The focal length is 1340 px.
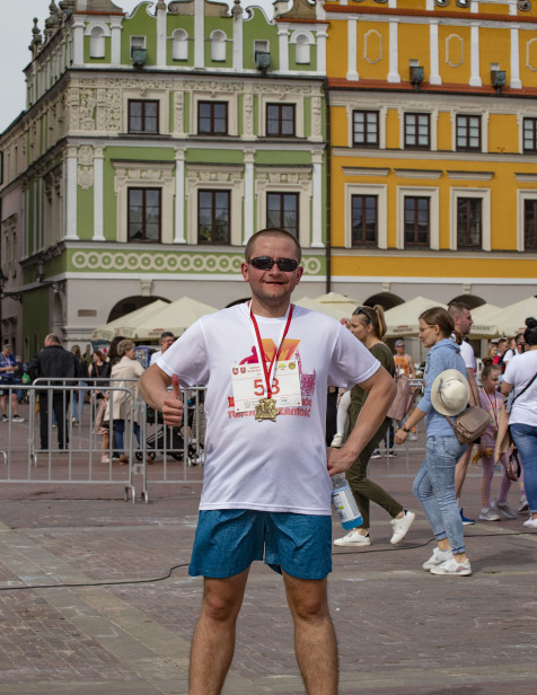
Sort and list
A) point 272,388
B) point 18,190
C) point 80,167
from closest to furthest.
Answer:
point 272,388 < point 80,167 < point 18,190

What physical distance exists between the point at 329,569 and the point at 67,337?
3913cm

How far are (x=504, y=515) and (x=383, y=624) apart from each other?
5.77 m

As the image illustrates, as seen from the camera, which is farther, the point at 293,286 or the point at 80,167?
the point at 80,167

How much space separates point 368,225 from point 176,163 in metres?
6.90

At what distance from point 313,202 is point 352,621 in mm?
38135

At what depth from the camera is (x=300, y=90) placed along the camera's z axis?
45157 millimetres

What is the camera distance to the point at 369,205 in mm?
45884

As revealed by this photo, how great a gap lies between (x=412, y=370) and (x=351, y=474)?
15.0 meters

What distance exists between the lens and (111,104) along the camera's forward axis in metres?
43.7

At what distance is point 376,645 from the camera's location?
7022mm

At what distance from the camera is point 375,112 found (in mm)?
45864

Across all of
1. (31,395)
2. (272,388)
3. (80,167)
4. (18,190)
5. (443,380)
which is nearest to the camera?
(272,388)

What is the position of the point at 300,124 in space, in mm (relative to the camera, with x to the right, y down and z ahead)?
(1077, -7467, 45174)

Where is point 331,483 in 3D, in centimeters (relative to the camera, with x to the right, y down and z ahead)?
(24, 51, 508)

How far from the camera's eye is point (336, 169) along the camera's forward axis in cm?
4542

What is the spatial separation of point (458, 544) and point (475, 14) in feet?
130

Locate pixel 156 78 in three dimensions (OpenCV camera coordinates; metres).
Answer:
(-3.66, -8.77, 43.89)

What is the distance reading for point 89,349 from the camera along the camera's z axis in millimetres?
43101

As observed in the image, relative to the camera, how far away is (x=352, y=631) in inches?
292

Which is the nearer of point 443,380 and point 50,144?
point 443,380

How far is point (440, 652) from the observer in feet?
22.5

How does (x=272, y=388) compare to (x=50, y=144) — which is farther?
(x=50, y=144)
